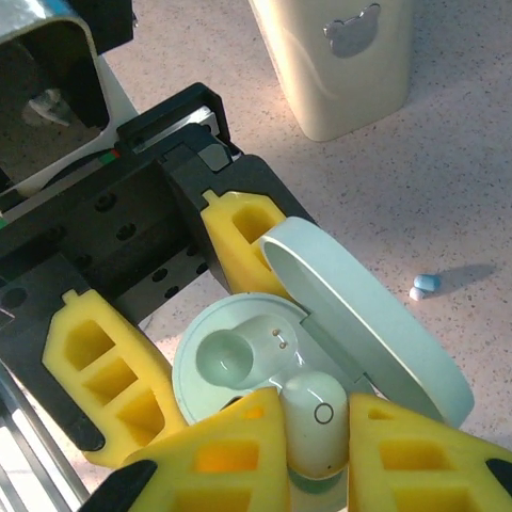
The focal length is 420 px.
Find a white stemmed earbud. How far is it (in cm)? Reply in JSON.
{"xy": [313, 397], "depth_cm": 8.2}
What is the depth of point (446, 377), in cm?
7.9
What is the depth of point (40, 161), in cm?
9.1
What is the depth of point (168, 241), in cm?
15.0
